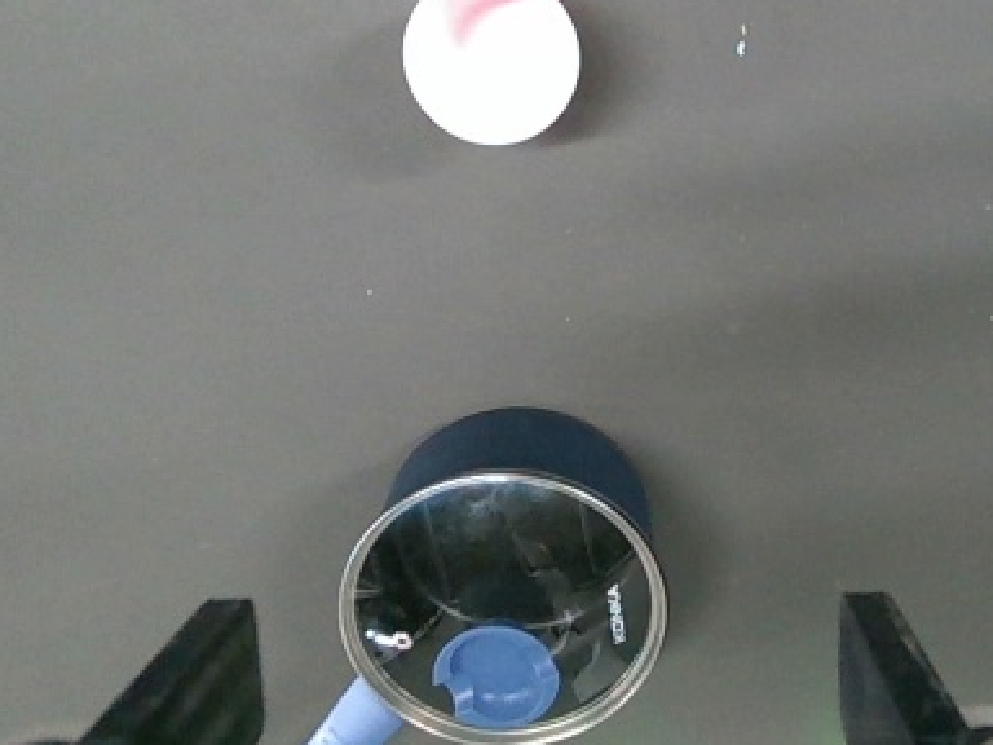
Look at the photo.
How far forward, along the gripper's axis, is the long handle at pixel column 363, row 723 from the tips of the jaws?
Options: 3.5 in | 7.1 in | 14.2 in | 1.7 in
14.2 in
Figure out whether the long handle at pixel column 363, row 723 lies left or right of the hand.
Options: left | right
left
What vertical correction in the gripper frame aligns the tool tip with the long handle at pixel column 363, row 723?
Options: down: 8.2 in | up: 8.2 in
down: 8.2 in
